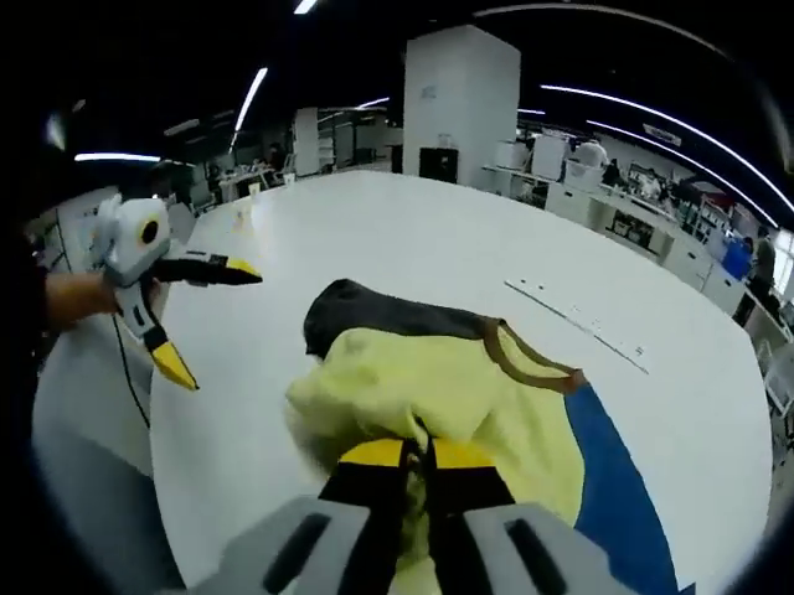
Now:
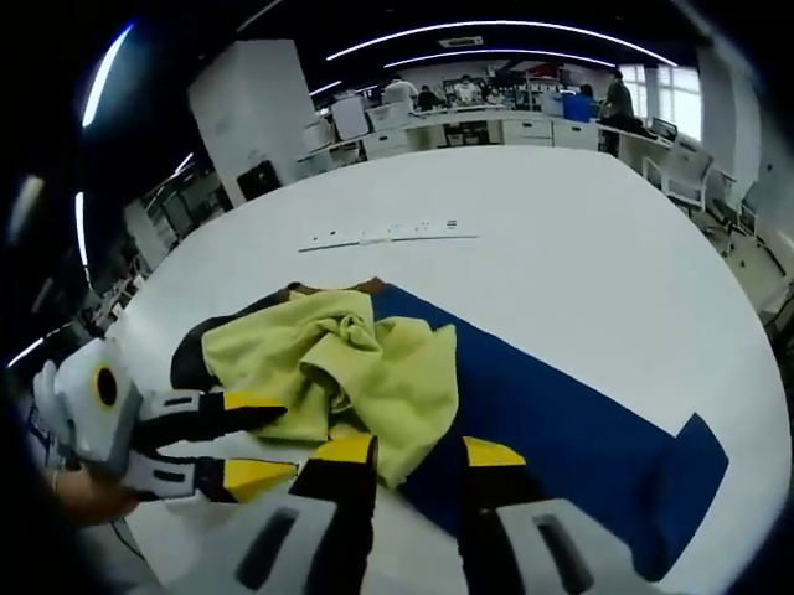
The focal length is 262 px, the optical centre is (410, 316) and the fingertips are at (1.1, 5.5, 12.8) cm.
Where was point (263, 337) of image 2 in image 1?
[477, 372]
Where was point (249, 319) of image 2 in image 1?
[463, 344]
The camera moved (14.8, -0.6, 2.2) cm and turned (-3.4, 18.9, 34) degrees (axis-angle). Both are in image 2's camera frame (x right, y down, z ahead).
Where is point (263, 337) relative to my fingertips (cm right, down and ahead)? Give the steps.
Match in image 1: (477, 372)
Lens distortion: too large to triangulate
Estimated depth ≈ 22.2 cm
Right of the camera ≈ -14.1 cm
Down from the camera ≈ 2.0 cm
From the fingertips = (right, down, depth) - fingertips = (-14.1, 2.0, 22.2) - (1.1, 5.5, 12.8) = (-15.2, -3.5, 9.4) cm
Between the fingers? no
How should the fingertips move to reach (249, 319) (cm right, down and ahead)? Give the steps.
Match in image 1: (463, 344)
Lens distortion: too large to triangulate
Estimated depth ≈ 24.0 cm
Right of the camera ≈ -17.1 cm
Down from the camera ≈ 0.2 cm
From the fingertips = (right, down, depth) - fingertips = (-17.1, 0.2, 24.0) - (1.1, 5.5, 12.8) = (-18.2, -5.3, 11.2) cm
Between the fingers? no
